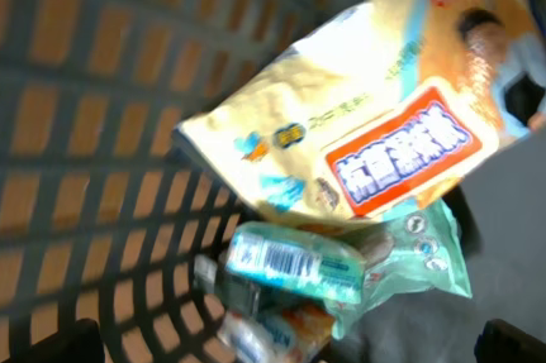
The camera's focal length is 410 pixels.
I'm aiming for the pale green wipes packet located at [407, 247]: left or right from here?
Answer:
right
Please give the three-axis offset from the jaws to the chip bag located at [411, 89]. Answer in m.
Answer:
right by 0.067 m, up by 0.029 m, forward by 0.150 m
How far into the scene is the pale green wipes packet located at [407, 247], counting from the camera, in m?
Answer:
0.251 m
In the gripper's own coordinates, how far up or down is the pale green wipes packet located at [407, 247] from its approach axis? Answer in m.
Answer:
down by 0.065 m
